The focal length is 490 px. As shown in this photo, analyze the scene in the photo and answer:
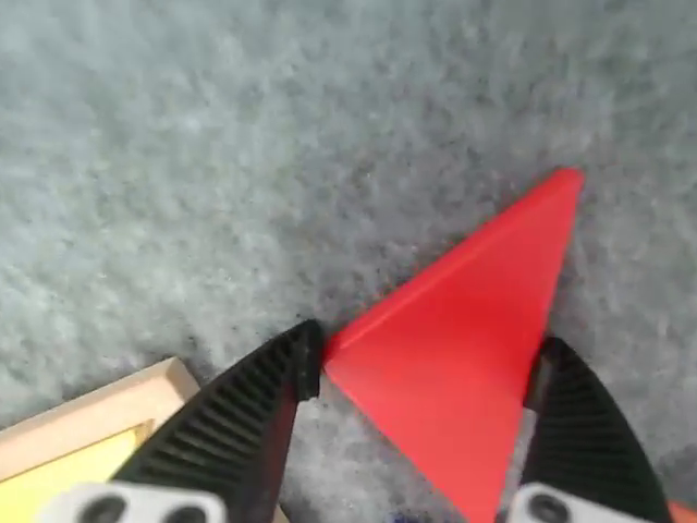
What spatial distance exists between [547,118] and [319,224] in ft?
0.170

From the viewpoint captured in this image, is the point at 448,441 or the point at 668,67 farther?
the point at 448,441

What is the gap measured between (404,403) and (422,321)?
0.072 feet

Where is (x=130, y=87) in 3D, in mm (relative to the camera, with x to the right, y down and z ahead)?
(-45, -35, 105)

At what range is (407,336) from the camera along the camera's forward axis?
0.356 ft

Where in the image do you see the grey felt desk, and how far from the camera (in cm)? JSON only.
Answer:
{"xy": [272, 131], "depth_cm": 10.5}

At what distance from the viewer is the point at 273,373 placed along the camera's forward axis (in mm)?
103

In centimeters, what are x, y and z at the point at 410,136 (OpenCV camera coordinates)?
(1.4, -2.5, 10.3)

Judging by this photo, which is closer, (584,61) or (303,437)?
(584,61)

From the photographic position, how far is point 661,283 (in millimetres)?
108

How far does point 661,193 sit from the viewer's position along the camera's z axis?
10.2cm

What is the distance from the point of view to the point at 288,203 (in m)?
0.110

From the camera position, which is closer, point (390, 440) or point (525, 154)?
point (525, 154)

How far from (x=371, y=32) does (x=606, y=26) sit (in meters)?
0.044

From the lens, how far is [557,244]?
0.328ft

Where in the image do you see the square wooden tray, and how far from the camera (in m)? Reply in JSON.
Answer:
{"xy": [109, 409], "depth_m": 0.120}

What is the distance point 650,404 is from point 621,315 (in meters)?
0.025

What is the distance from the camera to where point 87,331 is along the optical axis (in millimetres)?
125

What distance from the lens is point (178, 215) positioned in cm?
11.3
